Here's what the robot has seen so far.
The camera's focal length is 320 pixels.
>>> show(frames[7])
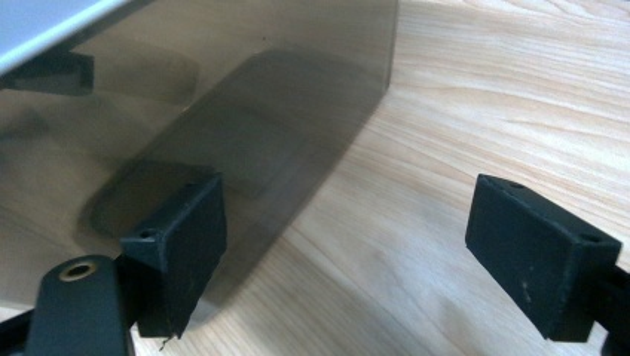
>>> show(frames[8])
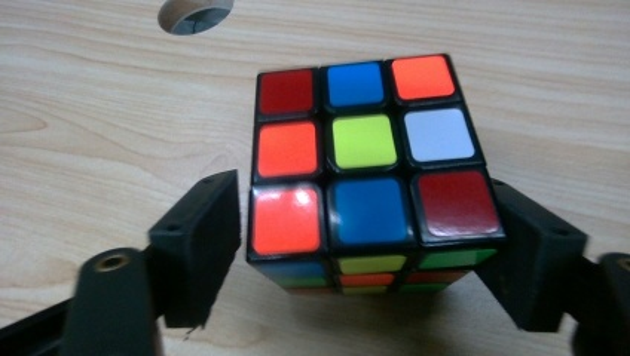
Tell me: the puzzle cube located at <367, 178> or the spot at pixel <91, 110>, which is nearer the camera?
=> The puzzle cube located at <367, 178>.
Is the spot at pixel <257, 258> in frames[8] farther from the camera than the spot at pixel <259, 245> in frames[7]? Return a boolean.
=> False
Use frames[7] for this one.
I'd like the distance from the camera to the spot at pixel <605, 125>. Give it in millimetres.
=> 162 millimetres.
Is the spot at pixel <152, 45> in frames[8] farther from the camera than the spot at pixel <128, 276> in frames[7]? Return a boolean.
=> True
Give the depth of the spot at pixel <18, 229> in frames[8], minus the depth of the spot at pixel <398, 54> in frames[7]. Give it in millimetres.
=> -84 millimetres.
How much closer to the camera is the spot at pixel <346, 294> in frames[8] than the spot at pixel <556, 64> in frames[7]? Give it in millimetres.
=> 80 millimetres.
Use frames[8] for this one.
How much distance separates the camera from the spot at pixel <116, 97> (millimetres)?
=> 177 millimetres.
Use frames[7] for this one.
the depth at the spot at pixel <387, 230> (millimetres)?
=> 149 millimetres.
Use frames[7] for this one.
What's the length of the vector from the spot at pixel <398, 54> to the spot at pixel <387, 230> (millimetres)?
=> 140 millimetres.
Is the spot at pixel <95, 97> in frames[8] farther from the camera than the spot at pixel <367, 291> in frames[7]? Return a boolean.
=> True
